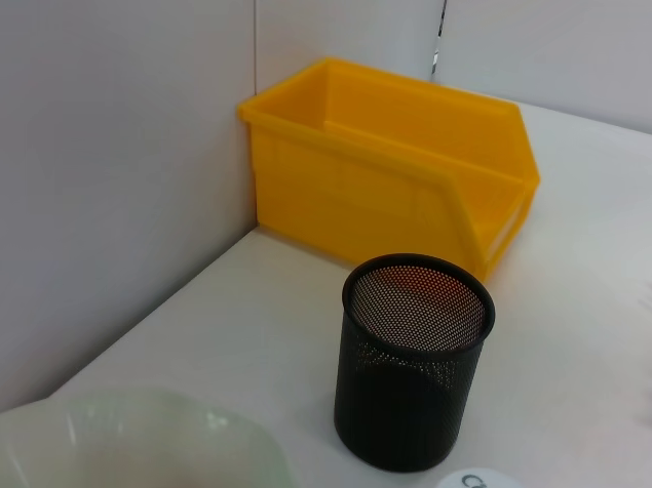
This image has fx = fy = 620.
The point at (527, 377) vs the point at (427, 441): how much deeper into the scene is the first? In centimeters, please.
approximately 8.0 cm
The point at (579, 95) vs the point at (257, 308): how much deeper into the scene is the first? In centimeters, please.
approximately 31.3 cm
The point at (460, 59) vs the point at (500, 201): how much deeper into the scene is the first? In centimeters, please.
approximately 28.7 cm
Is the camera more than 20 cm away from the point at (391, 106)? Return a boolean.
true
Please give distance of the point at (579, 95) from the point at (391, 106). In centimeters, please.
approximately 34.7 cm
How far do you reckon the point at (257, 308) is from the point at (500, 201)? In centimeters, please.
approximately 23.4 cm
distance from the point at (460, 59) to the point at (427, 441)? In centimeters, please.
approximately 61.1 cm
